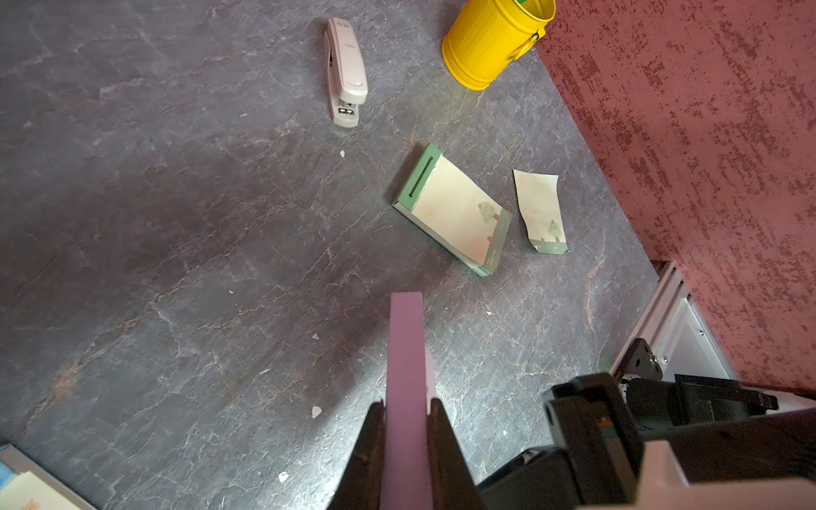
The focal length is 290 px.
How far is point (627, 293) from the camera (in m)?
0.490
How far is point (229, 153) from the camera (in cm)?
26.6
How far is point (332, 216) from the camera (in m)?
0.296
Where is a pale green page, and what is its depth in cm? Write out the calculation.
Location: (454, 208)
Edge pixels: (426, 183), (492, 236)
Size in pixels = sqrt((492 - 426)**2 + (236 - 183)**2) = 85 px
Real size ~ 10.4 cm
Depth = focal length * real size / size in pixels = 290 * 10.4 / 85 = 35.5 cm
